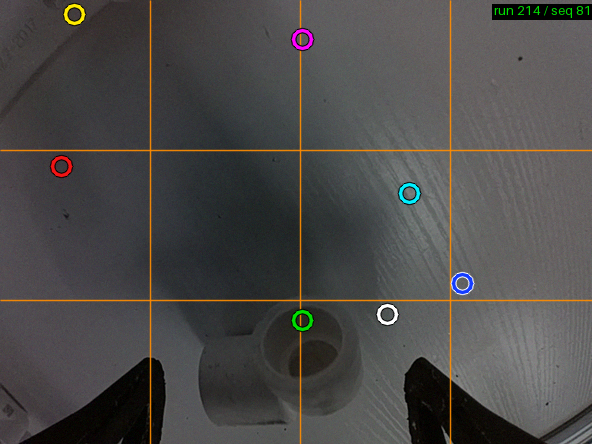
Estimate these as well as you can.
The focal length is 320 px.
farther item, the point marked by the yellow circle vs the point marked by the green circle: point marked by the green circle
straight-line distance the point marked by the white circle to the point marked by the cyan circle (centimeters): 4.9
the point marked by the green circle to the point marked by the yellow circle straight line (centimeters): 13.3
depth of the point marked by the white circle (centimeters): 11.7
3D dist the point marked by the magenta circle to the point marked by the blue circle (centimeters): 10.6
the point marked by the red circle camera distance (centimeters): 10.5
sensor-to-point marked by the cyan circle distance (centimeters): 10.0
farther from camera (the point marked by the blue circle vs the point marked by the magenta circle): point marked by the blue circle
